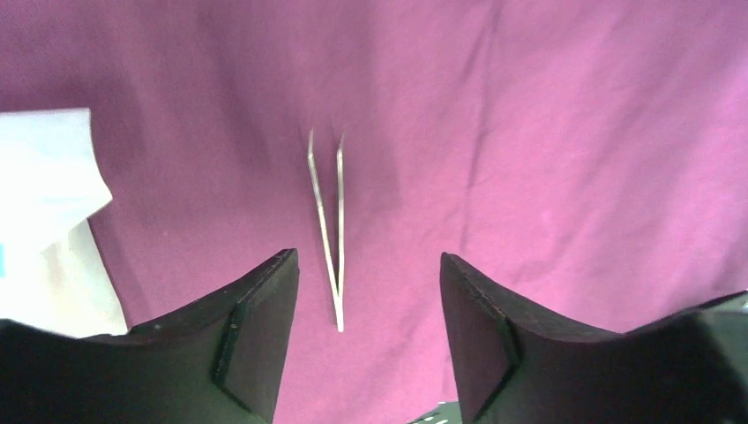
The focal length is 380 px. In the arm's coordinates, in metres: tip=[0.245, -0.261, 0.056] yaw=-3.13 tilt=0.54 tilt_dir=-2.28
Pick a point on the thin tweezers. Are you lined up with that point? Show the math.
Thin tweezers: at (336, 276)
Spot straight below the gripper: (338, 217)
Offset right in the image ≈ -0.001 m
Offset up in the image ≈ -0.036 m
Image right, in the arm's axes = (cos(yaw), sin(yaw)) = (cos(-3.13), sin(-3.13)) = (-1.000, -0.012)
Image up, in the arm's axes = (-sin(yaw), cos(yaw)) = (0.012, -1.000)
Move = offset right × image right + offset up × image up = -0.001 × (-1.000, -0.012) + (-0.036) × (0.012, -1.000) = (0.001, 0.036) m
New position = tip + move = (0.245, -0.261) + (0.001, 0.036) = (0.246, -0.225) m
Distance to move = √(0.001² + 0.036²) = 0.036 m
Lined up (within 0.02 m)? 0.036 ≥ 0.02, so no
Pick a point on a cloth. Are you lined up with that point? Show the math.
Cloth: at (541, 118)
Spot straight below the gripper: (338, 217)
Offset right in the image ≈ 0.111 m
Offset up in the image ≈ 0.038 m
Image right, in the arm's axes = (cos(yaw), sin(yaw)) = (cos(-3.13), sin(-3.13)) = (-1.000, -0.012)
Image up, in the arm's axes = (-sin(yaw), cos(yaw)) = (0.012, -1.000)
Move = offset right × image right + offset up × image up = 0.111 × (-1.000, -0.012) + 0.038 × (0.012, -1.000) = (-0.111, -0.039) m
New position = tip + move = (0.245, -0.261) + (-0.111, -0.039) = (0.134, -0.300) m
Distance to move = √((-0.111)² + (-0.039)²) = 0.118 m
Lined up (within 0.02 m)? 0.118 ≥ 0.02, so no
